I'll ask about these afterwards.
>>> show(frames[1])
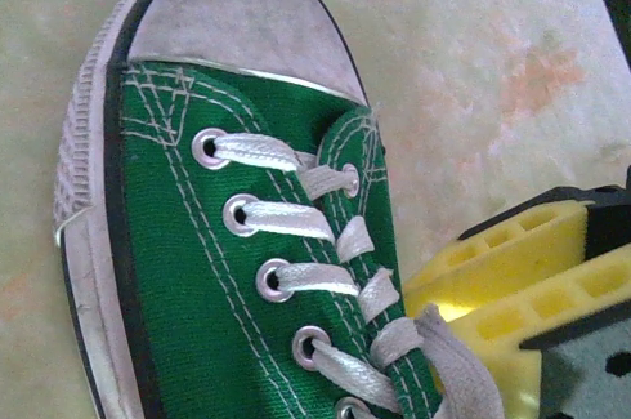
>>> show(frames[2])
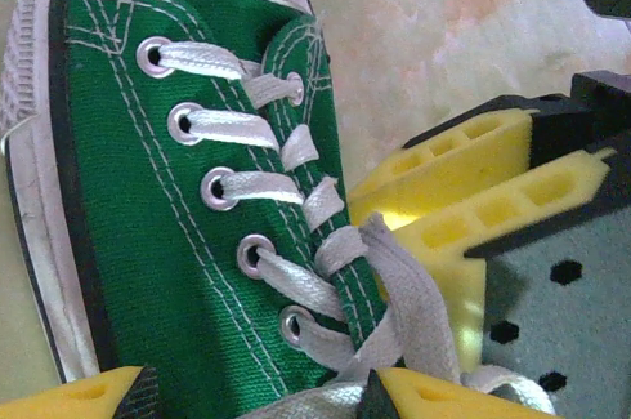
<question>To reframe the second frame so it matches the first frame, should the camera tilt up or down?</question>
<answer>up</answer>
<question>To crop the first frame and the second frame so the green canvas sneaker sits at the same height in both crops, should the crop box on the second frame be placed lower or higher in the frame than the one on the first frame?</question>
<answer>higher</answer>
